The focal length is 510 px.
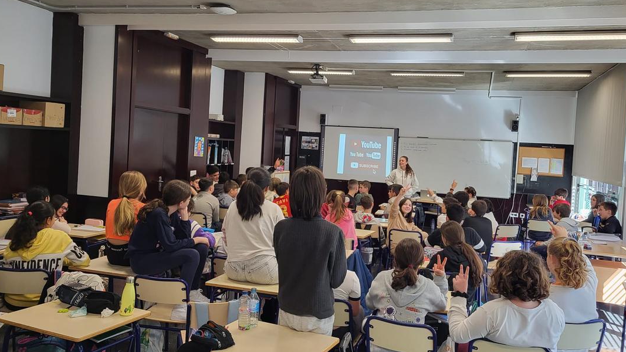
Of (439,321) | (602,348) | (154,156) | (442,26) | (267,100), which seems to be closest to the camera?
(439,321)

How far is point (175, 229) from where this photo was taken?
14.1ft

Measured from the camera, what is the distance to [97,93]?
23.2 ft

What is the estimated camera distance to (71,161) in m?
7.12

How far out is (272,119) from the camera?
464 inches

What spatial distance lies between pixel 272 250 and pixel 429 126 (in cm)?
952

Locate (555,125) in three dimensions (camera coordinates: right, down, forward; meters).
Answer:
(5.62, -1.16, 11.86)

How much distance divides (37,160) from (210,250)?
10.9 feet

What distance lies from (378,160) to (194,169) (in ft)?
18.0

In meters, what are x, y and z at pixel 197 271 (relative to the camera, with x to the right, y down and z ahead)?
(-1.02, 0.85, 4.55)

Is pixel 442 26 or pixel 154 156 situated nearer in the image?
pixel 442 26

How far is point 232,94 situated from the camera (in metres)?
11.2

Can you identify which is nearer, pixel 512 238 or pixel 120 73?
pixel 120 73

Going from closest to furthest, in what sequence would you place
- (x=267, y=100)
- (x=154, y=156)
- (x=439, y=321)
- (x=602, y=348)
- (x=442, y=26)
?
(x=439, y=321) < (x=602, y=348) < (x=442, y=26) < (x=154, y=156) < (x=267, y=100)

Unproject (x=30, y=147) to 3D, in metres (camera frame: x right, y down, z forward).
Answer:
(-3.69, -0.37, 6.73)

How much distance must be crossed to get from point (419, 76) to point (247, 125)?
3.85 meters

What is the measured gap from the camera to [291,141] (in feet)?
44.2

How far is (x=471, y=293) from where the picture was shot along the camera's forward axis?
4034 mm

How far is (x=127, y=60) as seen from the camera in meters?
7.21

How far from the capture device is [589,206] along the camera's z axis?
35.0 feet

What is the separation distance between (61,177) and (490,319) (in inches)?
248

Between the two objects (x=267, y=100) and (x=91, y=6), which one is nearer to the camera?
(x=91, y=6)

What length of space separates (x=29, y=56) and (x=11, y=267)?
152 inches
